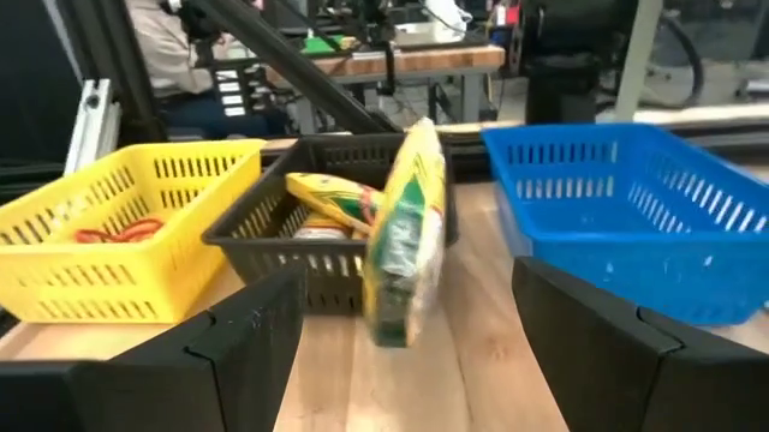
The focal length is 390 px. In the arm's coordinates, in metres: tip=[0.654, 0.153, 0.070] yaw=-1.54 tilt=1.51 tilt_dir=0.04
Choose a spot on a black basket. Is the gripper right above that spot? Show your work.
Black basket: pixel (325, 246)
Where the gripper would land: (421, 279)
Offset right in the image ≈ -0.037 m
Offset up in the image ≈ 0.053 m
Image right, in the arm's axes = (cos(yaw), sin(yaw)) = (cos(-1.54), sin(-1.54)) = (0.031, -1.000)
Image up, in the arm's axes = (-sin(yaw), cos(yaw)) = (1.000, 0.031)
Move = offset right × image right + offset up × image up = -0.037 × (0.031, -1.000) + 0.053 × (1.000, 0.031) = (0.052, 0.039) m
Goal = tip + move = (0.654, 0.153) + (0.052, 0.039) = (0.706, 0.192) m
Distance to move = √(0.052² + 0.039²) = 0.065 m
Lined up (within 0.02 m)? 0.065 ≥ 0.02, so no
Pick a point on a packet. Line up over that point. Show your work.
Packet: pixel (403, 235)
Where the gripper would land: (421, 279)
Offset right in the image ≈ -0.004 m
Offset up in the image ≈ 0.013 m
Image right, in the arm's axes = (cos(yaw), sin(yaw)) = (cos(-1.54), sin(-1.54)) = (0.031, -1.000)
Image up, in the arm's axes = (-sin(yaw), cos(yaw)) = (1.000, 0.031)
Move = offset right × image right + offset up × image up = -0.004 × (0.031, -1.000) + 0.013 × (1.000, 0.031) = (0.013, 0.004) m
Goal = tip + move = (0.654, 0.153) + (0.013, 0.004) = (0.667, 0.157) m
Distance to move = √(0.013² + 0.004²) = 0.014 m
Lined up before moving (within 0.02 m)? 0.014 < 0.02, so yes
